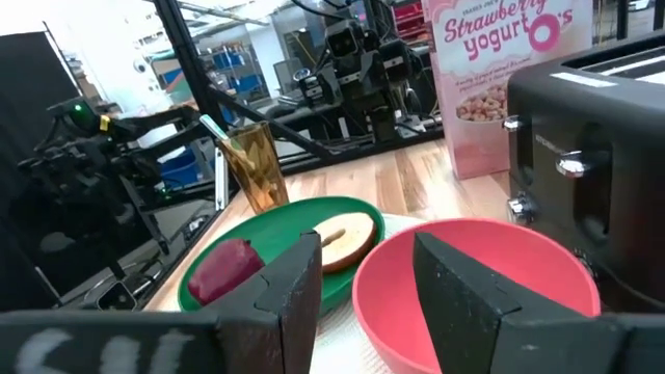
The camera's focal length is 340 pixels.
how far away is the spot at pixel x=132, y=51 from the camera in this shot Depth: 365.0 cm.
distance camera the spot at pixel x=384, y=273 25.9 cm from the camera.
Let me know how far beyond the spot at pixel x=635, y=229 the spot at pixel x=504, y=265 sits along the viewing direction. My estimate is 7.8 cm.
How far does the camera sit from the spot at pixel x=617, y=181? Its depth is about 19.6 cm.
